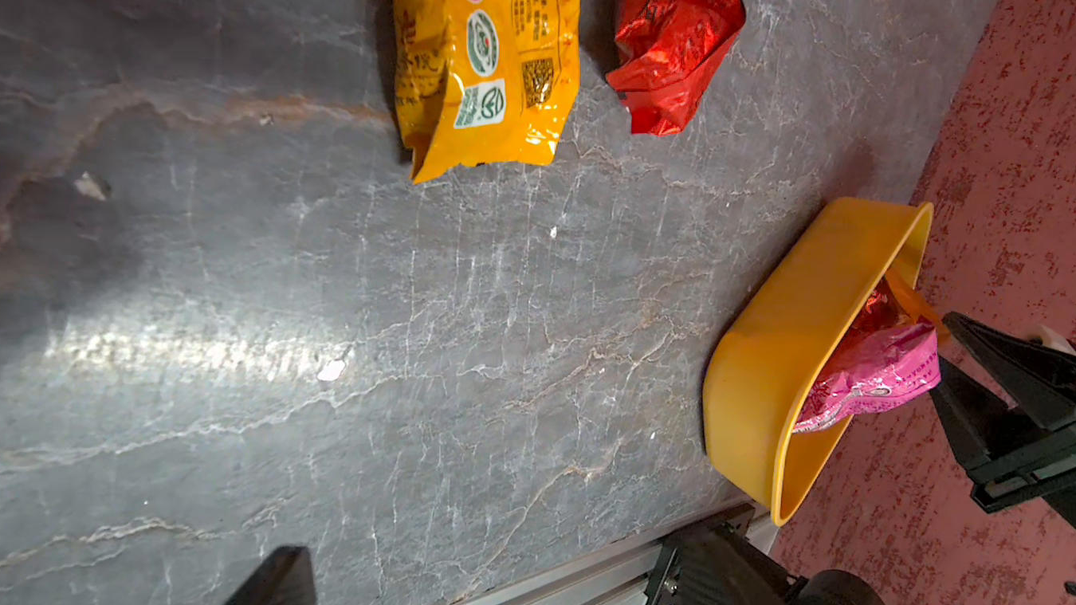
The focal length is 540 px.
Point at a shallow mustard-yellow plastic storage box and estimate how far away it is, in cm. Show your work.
Pixel: (863, 236)
Edge pixels: (735, 484), (871, 201)
Size in the image = sqrt((871 - 735)**2 + (484 - 201)**2) = 314 px
Physical size ~ 22.5 cm
Distance from the camera = focal length * physical size / size in the image = 540 * 22.5 / 314 = 38.7 cm
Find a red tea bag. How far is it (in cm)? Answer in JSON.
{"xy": [677, 6], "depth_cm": 18.0}
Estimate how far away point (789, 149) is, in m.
0.359
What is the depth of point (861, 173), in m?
0.487
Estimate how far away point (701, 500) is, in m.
0.472
